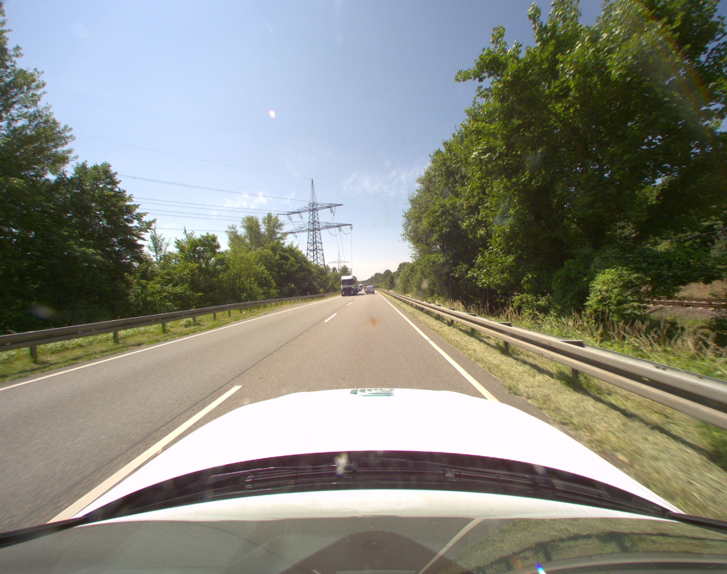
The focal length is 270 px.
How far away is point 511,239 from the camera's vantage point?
39.1 feet

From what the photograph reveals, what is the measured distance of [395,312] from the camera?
52.8 ft

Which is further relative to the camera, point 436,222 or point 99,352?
point 436,222

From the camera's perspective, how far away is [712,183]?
6925mm

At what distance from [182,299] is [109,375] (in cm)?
1914

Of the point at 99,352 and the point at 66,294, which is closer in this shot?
the point at 99,352

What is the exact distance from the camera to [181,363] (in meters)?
5.63

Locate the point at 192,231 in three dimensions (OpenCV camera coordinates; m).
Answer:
(-17.89, -5.42, 27.65)

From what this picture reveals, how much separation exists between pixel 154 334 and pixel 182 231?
21.9 m

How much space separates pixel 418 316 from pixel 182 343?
31.2 ft

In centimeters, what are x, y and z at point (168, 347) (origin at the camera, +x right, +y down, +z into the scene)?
(-543, 166, 738)

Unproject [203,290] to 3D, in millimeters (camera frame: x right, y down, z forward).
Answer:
(-15528, 508, 25571)

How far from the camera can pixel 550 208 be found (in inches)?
367

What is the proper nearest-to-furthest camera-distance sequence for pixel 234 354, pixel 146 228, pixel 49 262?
pixel 234 354 → pixel 49 262 → pixel 146 228

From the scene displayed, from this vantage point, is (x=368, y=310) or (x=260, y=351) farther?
(x=368, y=310)

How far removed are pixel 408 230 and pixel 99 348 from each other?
61.3 ft

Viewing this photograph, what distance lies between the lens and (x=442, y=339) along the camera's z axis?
7.72 meters

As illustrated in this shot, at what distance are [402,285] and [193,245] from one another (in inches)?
1063

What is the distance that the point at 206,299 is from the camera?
1042 inches

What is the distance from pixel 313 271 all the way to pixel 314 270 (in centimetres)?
1214

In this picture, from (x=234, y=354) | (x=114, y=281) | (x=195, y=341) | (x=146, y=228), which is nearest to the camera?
(x=234, y=354)

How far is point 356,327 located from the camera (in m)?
10.2

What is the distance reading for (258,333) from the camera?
30.6ft
